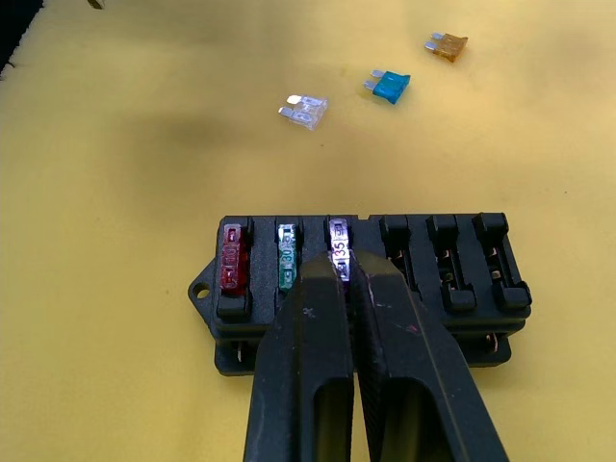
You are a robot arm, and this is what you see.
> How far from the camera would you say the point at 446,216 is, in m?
About 0.119 metres from the camera.
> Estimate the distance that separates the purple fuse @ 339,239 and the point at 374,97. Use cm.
9.5 centimetres or so.
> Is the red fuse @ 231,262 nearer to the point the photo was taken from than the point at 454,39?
yes
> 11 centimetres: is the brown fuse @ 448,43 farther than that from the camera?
yes
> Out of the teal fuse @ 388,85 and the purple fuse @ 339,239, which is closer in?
I'd say the purple fuse.
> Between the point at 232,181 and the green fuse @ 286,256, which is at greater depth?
The point at 232,181 is the farther one.
